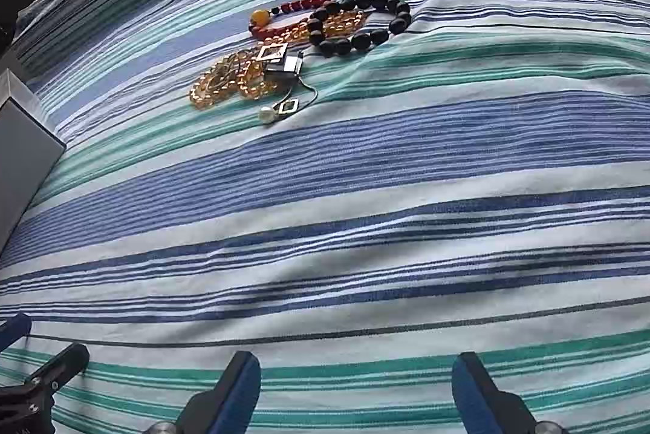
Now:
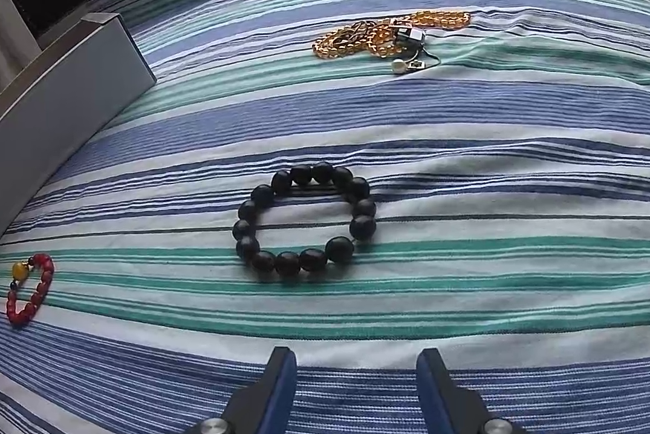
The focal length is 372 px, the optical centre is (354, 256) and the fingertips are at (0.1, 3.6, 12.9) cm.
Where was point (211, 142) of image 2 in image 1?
[103, 236]
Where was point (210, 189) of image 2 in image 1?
[105, 297]
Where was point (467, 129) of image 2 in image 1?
[331, 205]
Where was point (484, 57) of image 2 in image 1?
[369, 80]
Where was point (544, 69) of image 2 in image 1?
[447, 82]
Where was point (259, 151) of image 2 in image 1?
[138, 249]
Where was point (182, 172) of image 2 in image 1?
[84, 273]
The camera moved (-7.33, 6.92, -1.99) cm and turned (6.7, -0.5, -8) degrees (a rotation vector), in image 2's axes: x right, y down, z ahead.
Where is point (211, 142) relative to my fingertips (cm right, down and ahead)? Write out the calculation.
In image 1: (103, 236)
Lens distortion: large, but it has little effect on this depth
Without the rotation = (103, 236) rotated by (-6.7, 0.5, 8) degrees = (111, 245)
Shift in y = 245 - 142 = 103 px
Pixels from centre = 245 - 256 = -11 px
Depth = (focal length * move down - pixels from centre * move ahead) / shift = (372 * 6.92 - (-11) * (-1.99)) / 103 = (2574.24 - 21.89) / 103 = 2552.35 / 103 = 24.8 cm
Right of the camera ~ -10.5 cm
Down from the camera ~ -8.3 cm
From the fingertips = (right, down, depth) - fingertips = (-10.5, -8.3, 24.8) - (0.1, 3.6, 12.9) = (-10.6, -11.9, 11.9) cm
Between the fingers? no
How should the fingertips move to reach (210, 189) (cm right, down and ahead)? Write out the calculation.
In image 1: (105, 297)
Lens distortion: large, but it has little effect on this depth
Without the rotation = (105, 297) rotated by (-6.7, 0.5, 8) degrees = (100, 306)
Shift in y = 306 - 189 = 117 px
Pixels from centre = 306 - 256 = 50 px
Depth = (focal length * move down - pixels from centre * move ahead) / shift = (372 * 6.92 - 50 * (-1.99)) / 117 = (2574.24 - (-99.5)) / 117 = 2673.74 / 117 = 22.9 cm
Right of the camera ~ -9.4 cm
Down from the camera ~ -4.4 cm
From the fingertips = (right, down, depth) - fingertips = (-9.4, -4.4, 22.9) - (0.1, 3.6, 12.9) = (-9.5, -8.0, 10.0) cm
Between the fingers? no
